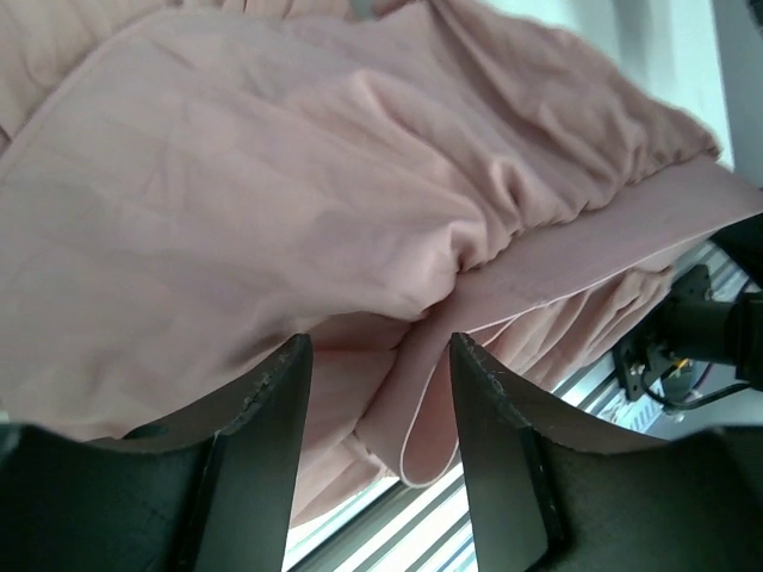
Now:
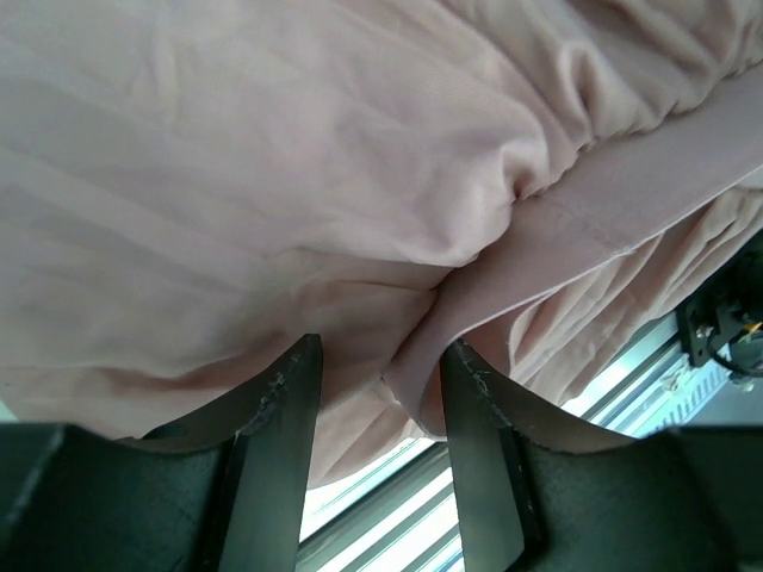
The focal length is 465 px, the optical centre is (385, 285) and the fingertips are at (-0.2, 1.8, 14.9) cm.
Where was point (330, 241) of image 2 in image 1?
[308, 301]
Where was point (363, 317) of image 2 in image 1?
[334, 379]
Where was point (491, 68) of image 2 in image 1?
[439, 170]
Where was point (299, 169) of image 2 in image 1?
[282, 249]
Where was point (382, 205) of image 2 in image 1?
[351, 271]
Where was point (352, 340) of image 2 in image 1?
[325, 399]
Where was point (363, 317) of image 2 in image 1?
[334, 379]
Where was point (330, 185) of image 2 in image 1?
[308, 259]
